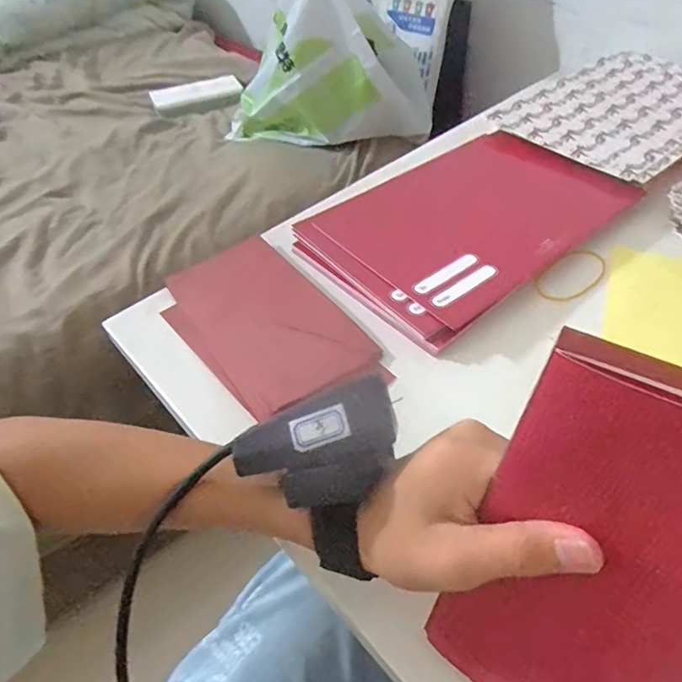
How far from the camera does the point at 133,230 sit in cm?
68.8

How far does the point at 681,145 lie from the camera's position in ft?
1.616

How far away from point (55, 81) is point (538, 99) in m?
1.004

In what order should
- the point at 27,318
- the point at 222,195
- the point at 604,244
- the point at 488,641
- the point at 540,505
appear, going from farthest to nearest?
the point at 222,195
the point at 27,318
the point at 604,244
the point at 488,641
the point at 540,505

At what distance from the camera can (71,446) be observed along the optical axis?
10.15 inches

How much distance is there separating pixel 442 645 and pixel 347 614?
0.049m

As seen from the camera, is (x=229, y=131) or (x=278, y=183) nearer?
(x=278, y=183)

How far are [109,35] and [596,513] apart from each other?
142.9 centimetres

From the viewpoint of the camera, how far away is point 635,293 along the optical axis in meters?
0.399

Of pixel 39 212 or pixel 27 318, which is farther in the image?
pixel 39 212

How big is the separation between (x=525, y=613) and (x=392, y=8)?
33.20 inches

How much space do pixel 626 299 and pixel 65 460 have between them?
15.56 inches

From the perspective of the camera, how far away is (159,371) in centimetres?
50.3

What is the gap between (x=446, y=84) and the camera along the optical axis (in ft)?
2.712

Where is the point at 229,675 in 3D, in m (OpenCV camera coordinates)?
(-0.075, 0.226, 0.357)

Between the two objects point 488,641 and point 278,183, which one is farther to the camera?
point 278,183

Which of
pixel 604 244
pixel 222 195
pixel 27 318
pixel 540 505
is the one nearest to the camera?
pixel 540 505

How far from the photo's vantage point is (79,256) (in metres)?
0.690

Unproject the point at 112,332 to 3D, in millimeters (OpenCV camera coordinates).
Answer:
(-192, -7, 438)

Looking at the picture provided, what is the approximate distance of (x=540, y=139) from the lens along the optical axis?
0.508m

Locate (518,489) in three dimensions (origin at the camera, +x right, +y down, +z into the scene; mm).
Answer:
(64, 54, 186)

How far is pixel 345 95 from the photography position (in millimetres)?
835

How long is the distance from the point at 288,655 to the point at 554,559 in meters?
0.249
